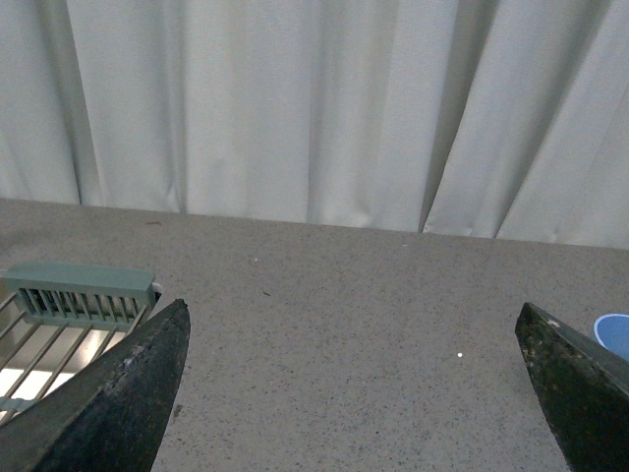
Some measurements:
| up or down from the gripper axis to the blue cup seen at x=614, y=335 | down |
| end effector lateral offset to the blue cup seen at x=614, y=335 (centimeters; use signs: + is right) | +26 |
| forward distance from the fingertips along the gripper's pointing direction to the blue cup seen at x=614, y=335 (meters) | 0.18 |
